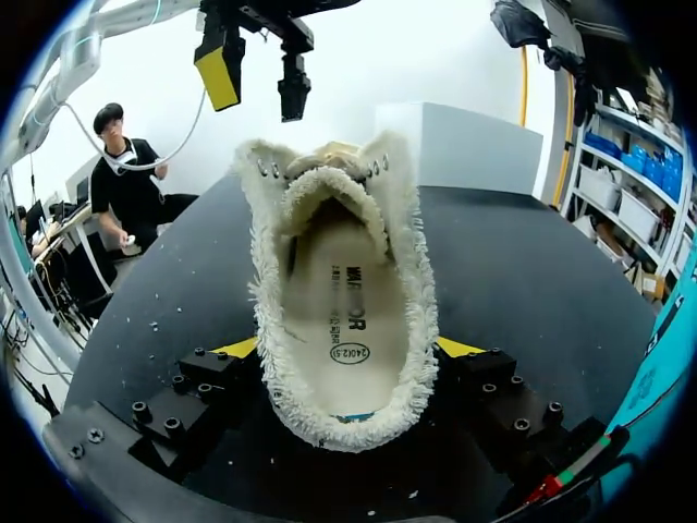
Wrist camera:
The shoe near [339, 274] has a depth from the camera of 0.134 m.
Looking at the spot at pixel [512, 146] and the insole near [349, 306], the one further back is the spot at pixel [512, 146].
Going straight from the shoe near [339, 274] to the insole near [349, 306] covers 0.024 m.
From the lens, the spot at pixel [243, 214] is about 0.275 m away.
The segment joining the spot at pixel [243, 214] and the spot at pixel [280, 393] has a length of 0.263 m.
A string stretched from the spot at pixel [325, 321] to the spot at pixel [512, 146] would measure 0.444 m.
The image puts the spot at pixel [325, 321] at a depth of 0.111 m.
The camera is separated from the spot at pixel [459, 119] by 0.288 m.
